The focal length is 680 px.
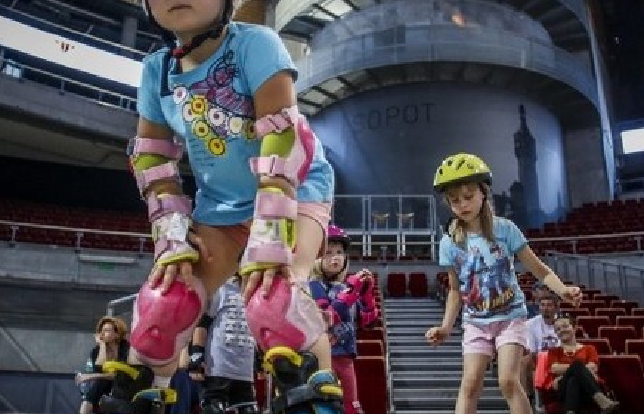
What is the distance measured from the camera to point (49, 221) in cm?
2082

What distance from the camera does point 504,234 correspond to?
4121mm

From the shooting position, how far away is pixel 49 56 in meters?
21.1

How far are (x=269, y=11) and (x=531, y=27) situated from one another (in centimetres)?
925

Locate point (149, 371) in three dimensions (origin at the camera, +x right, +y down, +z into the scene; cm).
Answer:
(-57, 55, 235)

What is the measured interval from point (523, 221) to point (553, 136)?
3350 millimetres

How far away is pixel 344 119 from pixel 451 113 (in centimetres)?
309

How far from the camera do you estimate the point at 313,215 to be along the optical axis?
2418 mm

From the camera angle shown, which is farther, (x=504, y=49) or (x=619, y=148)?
(x=619, y=148)

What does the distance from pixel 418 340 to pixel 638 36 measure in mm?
23586

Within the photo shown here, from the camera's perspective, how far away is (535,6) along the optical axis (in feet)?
64.8

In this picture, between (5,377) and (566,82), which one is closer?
(5,377)

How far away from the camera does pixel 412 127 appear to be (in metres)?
18.6

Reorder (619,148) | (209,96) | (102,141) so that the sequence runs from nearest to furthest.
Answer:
(209,96) < (102,141) < (619,148)

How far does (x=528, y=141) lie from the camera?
18752 millimetres

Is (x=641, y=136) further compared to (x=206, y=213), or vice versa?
(x=641, y=136)

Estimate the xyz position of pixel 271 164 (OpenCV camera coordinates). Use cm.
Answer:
(-15, -13, 216)

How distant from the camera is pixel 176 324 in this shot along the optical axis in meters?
2.30

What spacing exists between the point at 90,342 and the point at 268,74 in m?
14.0

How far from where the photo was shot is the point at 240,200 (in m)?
2.47

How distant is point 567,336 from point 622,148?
915 inches

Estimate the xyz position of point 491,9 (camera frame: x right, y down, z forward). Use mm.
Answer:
(4809, -5583, 18954)

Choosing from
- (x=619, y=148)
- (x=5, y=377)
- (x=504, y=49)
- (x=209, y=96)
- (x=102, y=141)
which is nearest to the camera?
(x=209, y=96)
